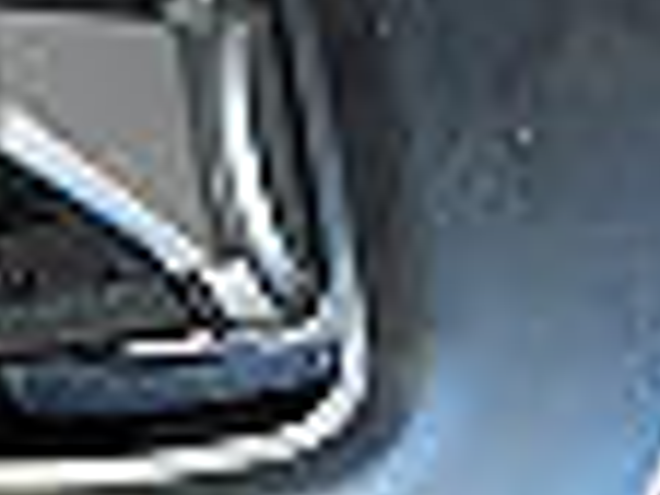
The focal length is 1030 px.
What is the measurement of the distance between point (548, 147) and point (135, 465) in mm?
200

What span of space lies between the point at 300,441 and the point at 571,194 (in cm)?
13.6

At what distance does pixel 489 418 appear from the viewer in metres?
0.385

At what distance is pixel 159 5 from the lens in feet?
1.170

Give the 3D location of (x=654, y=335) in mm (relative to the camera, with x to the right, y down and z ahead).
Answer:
(118, 32, 369)

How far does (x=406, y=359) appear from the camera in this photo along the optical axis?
1.296 ft

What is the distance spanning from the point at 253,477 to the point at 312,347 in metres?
0.065

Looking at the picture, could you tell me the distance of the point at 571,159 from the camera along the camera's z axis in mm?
382

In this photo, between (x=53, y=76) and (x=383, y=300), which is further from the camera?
(x=383, y=300)

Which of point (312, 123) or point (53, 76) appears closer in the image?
point (53, 76)

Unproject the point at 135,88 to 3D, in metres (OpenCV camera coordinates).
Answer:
(-0.056, -0.046, 0.305)

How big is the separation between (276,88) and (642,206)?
0.139 m

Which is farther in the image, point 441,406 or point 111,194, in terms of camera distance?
point 441,406

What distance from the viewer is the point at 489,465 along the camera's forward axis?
0.384 meters

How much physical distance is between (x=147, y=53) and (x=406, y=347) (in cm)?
15.3

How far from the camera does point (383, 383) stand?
0.397 m

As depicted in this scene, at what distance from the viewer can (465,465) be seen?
387 mm

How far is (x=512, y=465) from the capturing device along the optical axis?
0.382 metres

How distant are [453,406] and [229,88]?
0.480ft

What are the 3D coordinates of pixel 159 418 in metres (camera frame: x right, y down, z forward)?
(-0.077, 0.077, 0.462)

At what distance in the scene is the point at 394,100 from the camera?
0.403 metres
